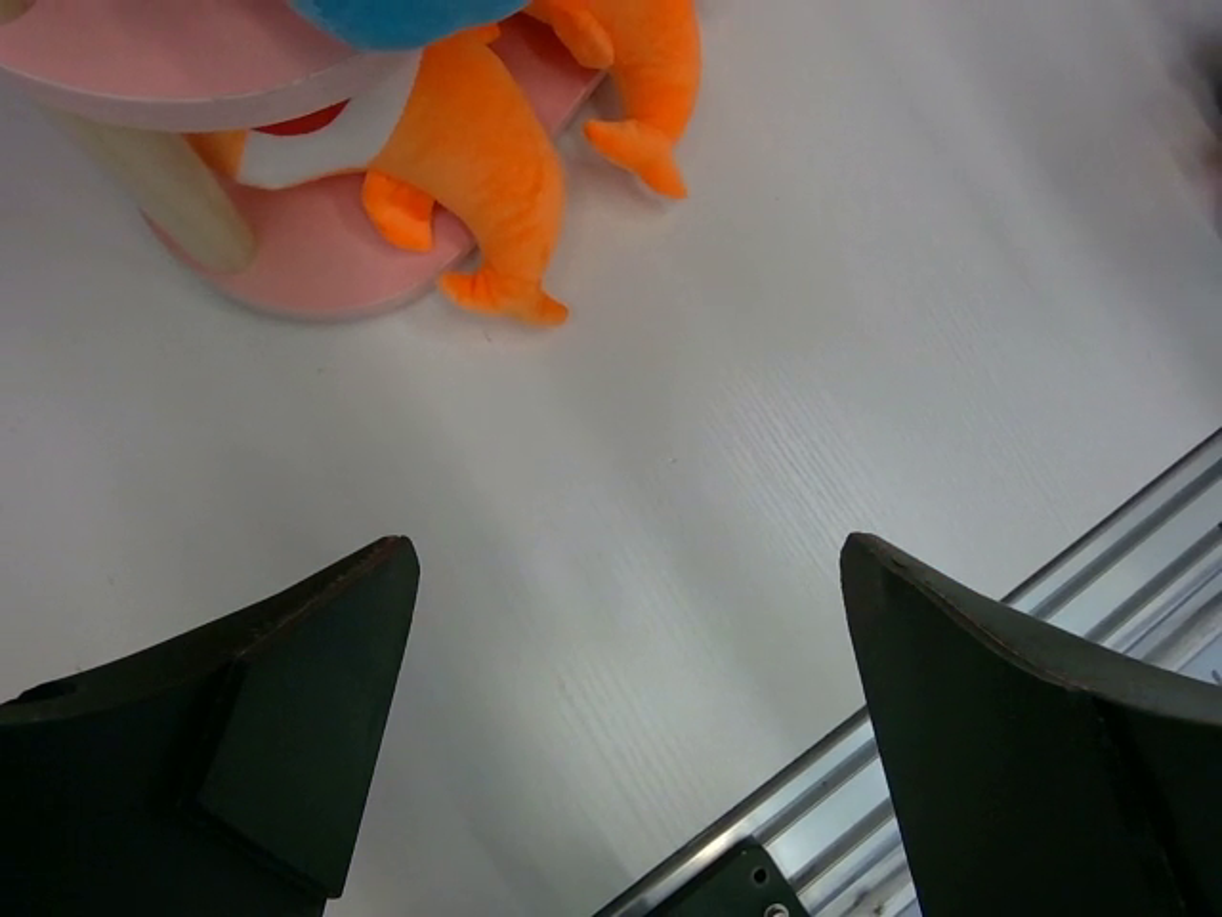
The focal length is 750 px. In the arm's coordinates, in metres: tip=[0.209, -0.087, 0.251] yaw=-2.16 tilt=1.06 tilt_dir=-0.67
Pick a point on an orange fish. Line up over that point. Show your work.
Orange fish: at (638, 39)
Going straight down, the gripper lands at: (563, 579)
Error right in the picture ≈ 0.028 m
Error up in the picture ≈ 0.253 m
Picture right, in the arm's axes = (cos(yaw), sin(yaw)) = (cos(-2.16), sin(-2.16)) = (-0.556, -0.831)
Picture up, in the arm's axes = (-sin(yaw), cos(yaw)) = (0.831, -0.556)
Move = error right · picture right + error up · picture up = 0.028 · (-0.556, -0.831) + 0.253 · (0.831, -0.556) = (0.195, -0.164) m
Goal = tip + move = (0.209, -0.087) + (0.195, -0.164) = (0.404, -0.251) m
Distance to move = √(0.195² + (-0.164)²) = 0.255 m
Lined up already (within 0.02 m)? 0.255 ≥ 0.02, so no
